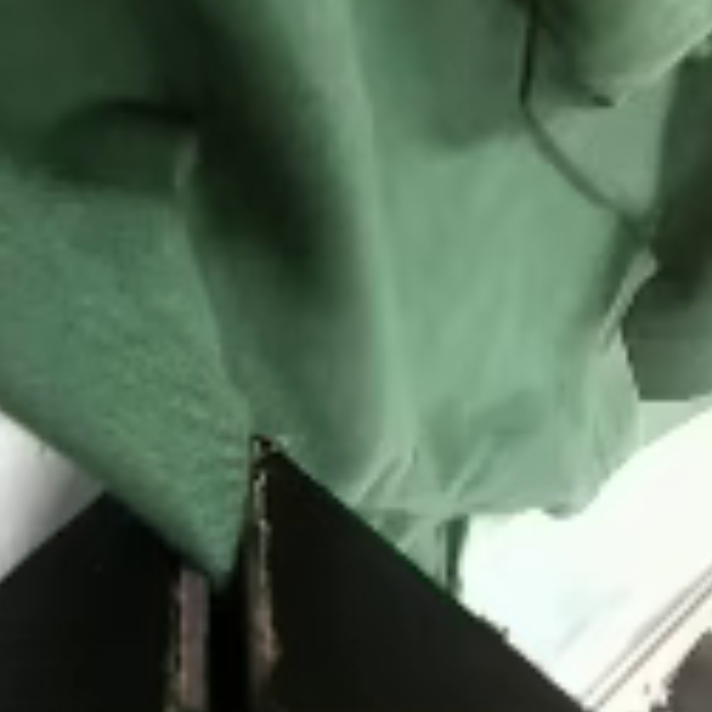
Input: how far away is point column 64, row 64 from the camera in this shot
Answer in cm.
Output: 15.3
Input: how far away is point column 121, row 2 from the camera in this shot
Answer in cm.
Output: 15.3
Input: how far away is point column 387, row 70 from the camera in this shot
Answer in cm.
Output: 22.2
